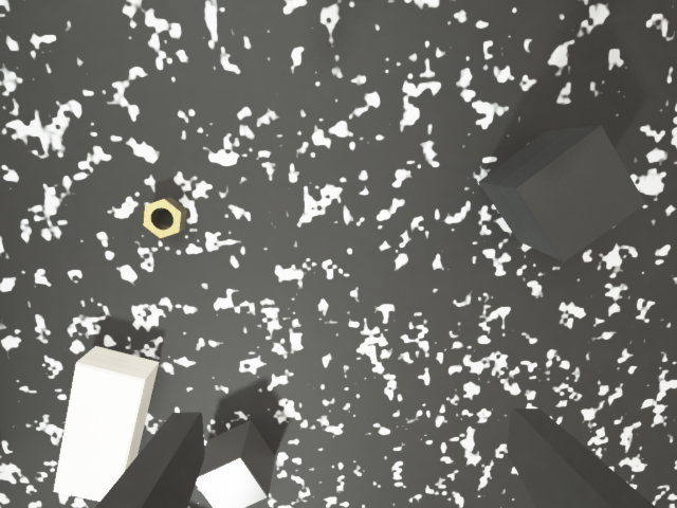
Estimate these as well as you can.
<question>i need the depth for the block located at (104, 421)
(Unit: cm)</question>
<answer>18.9</answer>
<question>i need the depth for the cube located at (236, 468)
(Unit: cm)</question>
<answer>18.7</answer>
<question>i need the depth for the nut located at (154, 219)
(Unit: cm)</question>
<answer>17.9</answer>
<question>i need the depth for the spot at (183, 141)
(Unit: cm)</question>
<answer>17.5</answer>
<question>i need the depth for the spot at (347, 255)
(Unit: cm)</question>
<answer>19.2</answer>
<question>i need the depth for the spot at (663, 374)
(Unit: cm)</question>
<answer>21.6</answer>
